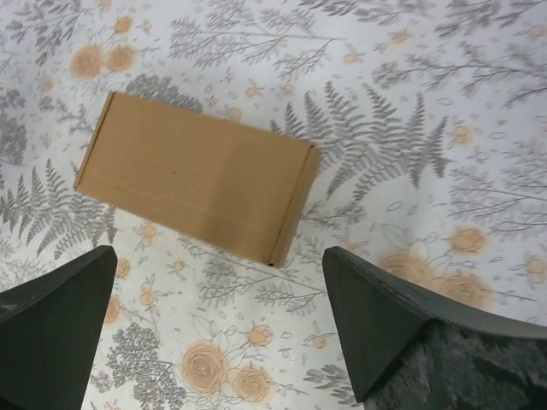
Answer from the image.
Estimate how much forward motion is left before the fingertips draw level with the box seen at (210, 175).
0.116 meters.

